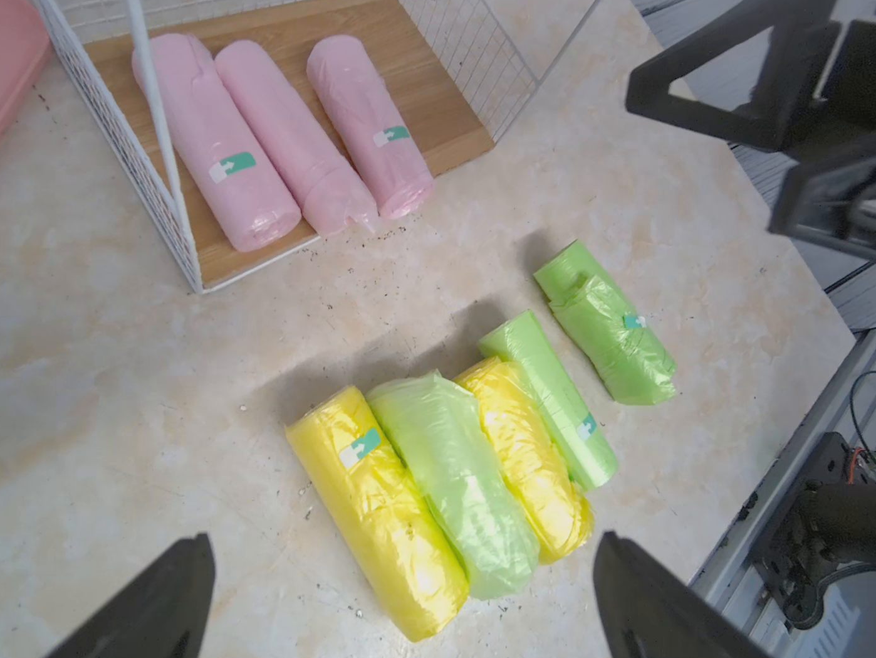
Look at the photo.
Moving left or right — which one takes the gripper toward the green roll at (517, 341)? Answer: right
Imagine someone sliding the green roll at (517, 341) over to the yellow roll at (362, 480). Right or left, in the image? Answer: left
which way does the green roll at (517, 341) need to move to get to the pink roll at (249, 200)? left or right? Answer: left
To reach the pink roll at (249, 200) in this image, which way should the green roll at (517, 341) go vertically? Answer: up
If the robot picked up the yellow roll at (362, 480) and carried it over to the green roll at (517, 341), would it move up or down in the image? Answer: up
